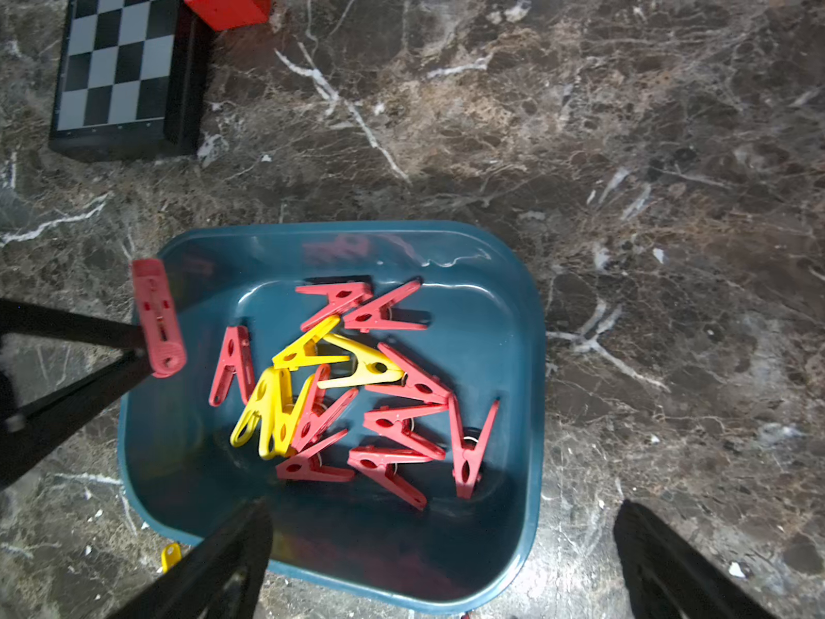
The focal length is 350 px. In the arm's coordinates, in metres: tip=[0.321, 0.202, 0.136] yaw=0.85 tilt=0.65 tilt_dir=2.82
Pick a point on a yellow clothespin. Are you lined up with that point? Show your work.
Yellow clothespin: pixel (375, 368)
Where the gripper would land if it went straight down: (498, 434)
Offset right in the image ≈ -0.078 m
Offset up in the image ≈ 0.036 m
Image right, in the arm's axes = (cos(yaw), sin(yaw)) = (cos(0.85), sin(0.85)) = (0.660, 0.751)
Image up, in the arm's axes = (-sin(yaw), cos(yaw)) = (-0.751, 0.660)
Move = offset right × image right + offset up × image up = -0.078 × (0.660, 0.751) + 0.036 × (-0.751, 0.660) = (-0.079, -0.035) m
Target = tip + move = (0.321, 0.202) + (-0.079, -0.035) = (0.242, 0.167) m
Distance to move = √((-0.079)² + (-0.035)²) = 0.086 m
Lined up (within 0.02 m)? 0.086 ≥ 0.02, so no
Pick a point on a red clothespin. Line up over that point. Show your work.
Red clothespin: pixel (372, 460)
Where the gripper would land if it went straight down: (498, 434)
Offset right in the image ≈ -0.078 m
Offset up in the image ≈ -0.018 m
Image right, in the arm's axes = (cos(yaw), sin(yaw)) = (cos(0.85), sin(0.85)) = (0.660, 0.751)
Image up, in the arm's axes = (-sin(yaw), cos(yaw)) = (-0.751, 0.660)
Move = offset right × image right + offset up × image up = -0.078 × (0.660, 0.751) + (-0.018) × (-0.751, 0.660) = (-0.038, -0.070) m
Target = tip + move = (0.321, 0.202) + (-0.038, -0.070) = (0.283, 0.132) m
Distance to move = √((-0.038)² + (-0.070)²) = 0.080 m
Lined up already (within 0.02 m)? 0.080 ≥ 0.02, so no
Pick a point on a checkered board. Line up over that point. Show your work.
Checkered board: pixel (131, 71)
Where the gripper would land if it went straight down: (498, 434)
Offset right in the image ≈ -0.292 m
Offset up in the image ≈ 0.261 m
Image right, in the arm's axes = (cos(yaw), sin(yaw)) = (cos(0.85), sin(0.85)) = (0.660, 0.751)
Image up, in the arm's axes = (-sin(yaw), cos(yaw)) = (-0.751, 0.660)
Move = offset right × image right + offset up × image up = -0.292 × (0.660, 0.751) + 0.261 × (-0.751, 0.660) = (-0.389, -0.047) m
Target = tip + move = (0.321, 0.202) + (-0.389, -0.047) = (-0.068, 0.155) m
Distance to move = √((-0.389)² + (-0.047)²) = 0.392 m
Lined up already (within 0.02 m)? 0.392 ≥ 0.02, so no
